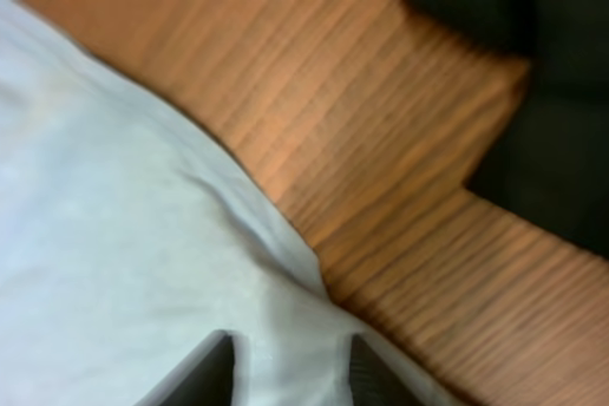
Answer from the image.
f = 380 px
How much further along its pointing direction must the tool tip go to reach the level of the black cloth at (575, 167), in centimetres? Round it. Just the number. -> 7
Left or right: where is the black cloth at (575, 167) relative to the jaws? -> right
